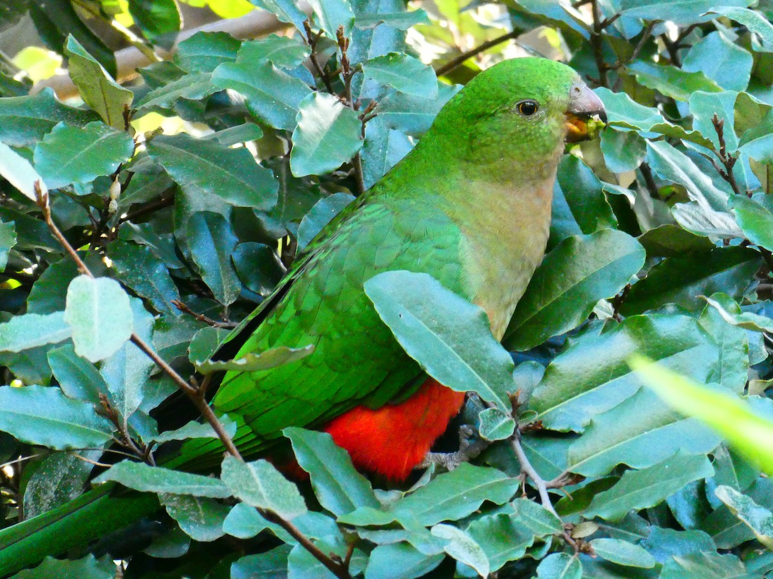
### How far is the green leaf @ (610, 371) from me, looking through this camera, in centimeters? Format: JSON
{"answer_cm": 29.0}

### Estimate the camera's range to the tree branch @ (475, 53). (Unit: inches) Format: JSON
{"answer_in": 17.0}

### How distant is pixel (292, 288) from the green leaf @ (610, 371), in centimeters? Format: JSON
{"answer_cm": 10.5}

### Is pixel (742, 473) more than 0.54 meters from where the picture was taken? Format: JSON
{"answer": false}

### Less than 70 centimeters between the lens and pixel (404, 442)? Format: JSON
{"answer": true}

